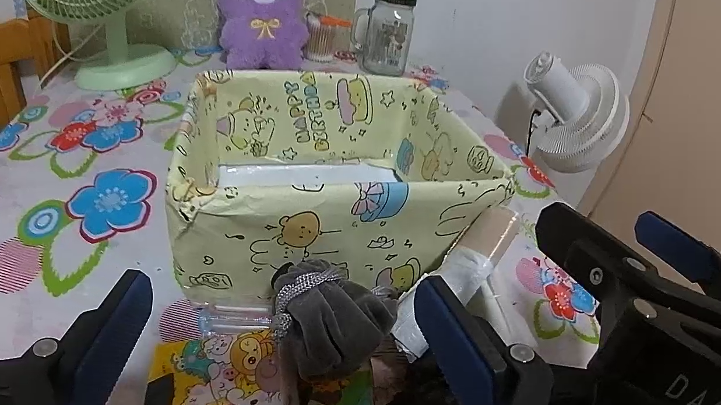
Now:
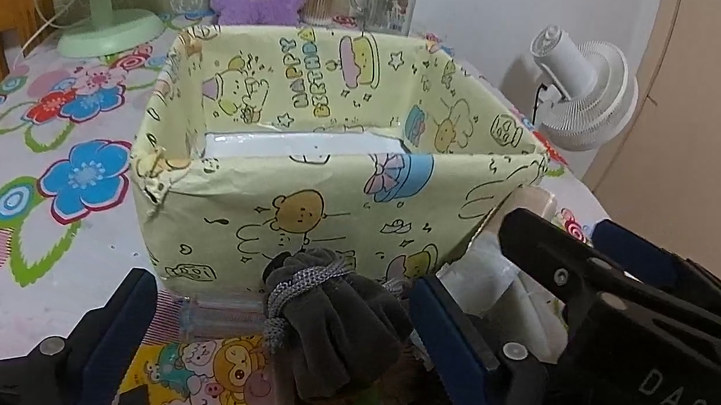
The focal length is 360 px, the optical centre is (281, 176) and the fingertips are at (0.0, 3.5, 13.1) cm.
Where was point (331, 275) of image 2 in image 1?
[325, 279]
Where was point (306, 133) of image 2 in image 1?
[308, 165]
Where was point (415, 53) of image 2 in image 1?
[405, 92]
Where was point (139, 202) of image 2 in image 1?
[172, 221]
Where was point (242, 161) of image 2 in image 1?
[255, 188]
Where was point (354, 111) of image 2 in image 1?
[351, 144]
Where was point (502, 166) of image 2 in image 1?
[470, 190]
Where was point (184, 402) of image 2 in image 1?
[205, 386]
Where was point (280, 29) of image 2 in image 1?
[284, 73]
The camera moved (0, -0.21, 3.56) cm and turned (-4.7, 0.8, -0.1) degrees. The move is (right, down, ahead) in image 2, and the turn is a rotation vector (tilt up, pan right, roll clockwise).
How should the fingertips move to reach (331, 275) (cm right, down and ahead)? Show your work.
In image 1: (325, 279)
Lens distortion: small
Without the rotation = (325, 279) rotated by (4.7, -0.8, 0.1) degrees = (319, 248)
Disparity in y = 248 - 275 = -27 px
Pixels from centre = 248 - 176 = 72 px
Depth = (focal length * move down - pixels from centre * move ahead) / disparity = (360 * (-0.21) - 72 * 3.56) / (-27) = (-75.6 - 256.32) / (-27) = -331.92 / (-27) = 12.3 cm
Right of the camera = (x - centre x) * depth / focal length = (331 - 281) * 12.3 / 360 = 1.7 cm
Down from the camera = (y - centre y) * depth / focal length = (275 - 176) * 12.3 / 360 = 3.4 cm
Offset = (right, down, depth) - fingertips = (1.7, 3.4, 12.3) - (0.0, 3.5, 13.1) = (1.7, -0.1, -0.8) cm
Between the fingers? yes
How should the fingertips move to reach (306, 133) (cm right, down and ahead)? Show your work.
In image 1: (308, 165)
Lens distortion: small
Without the rotation = (308, 165) rotated by (4.7, -0.8, 0.1) degrees = (303, 135)
Disparity in x = 303 - 306 = -3 px, too small to triangulate
Depth ≈ 28.3 cm
Right of the camera = (x - centre x) * depth / focal length = (306 - 281) * 28.3 / 360 = 2.0 cm
Down from the camera = (y - centre y) * depth / focal length = (133 - 176) * 28.3 / 360 = -3.4 cm
Offset = (right, down, depth) - fingertips = (2.0, -3.4, 28.3) - (0.0, 3.5, 13.1) = (2.0, -6.9, 15.2) cm
Between the fingers? no
